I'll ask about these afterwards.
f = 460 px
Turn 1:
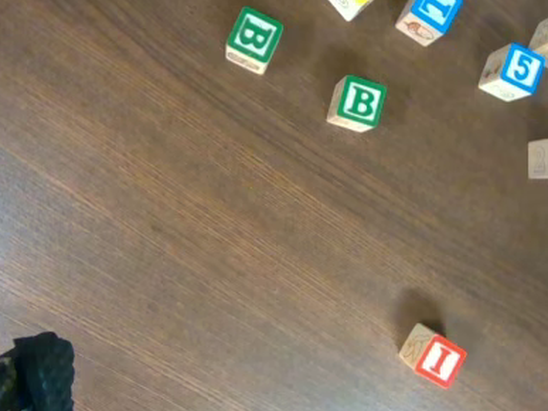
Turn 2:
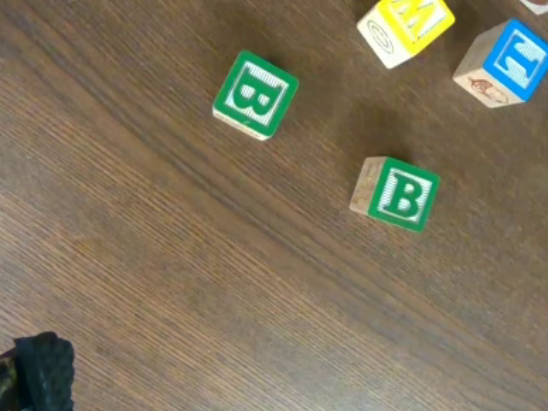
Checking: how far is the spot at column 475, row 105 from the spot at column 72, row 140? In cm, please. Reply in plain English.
The distance is about 21.3 centimetres.

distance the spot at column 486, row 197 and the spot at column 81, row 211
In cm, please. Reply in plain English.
21.7 centimetres

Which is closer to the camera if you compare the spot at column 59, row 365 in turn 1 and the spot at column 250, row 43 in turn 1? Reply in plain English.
The spot at column 59, row 365 in turn 1 is nearer.

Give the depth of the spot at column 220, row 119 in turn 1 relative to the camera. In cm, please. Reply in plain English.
Estimated at 33.5 centimetres.

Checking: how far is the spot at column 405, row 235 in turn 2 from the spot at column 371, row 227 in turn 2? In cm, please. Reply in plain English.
2.0 centimetres or so.

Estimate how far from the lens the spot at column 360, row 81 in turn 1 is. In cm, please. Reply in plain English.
That's 31.4 centimetres.

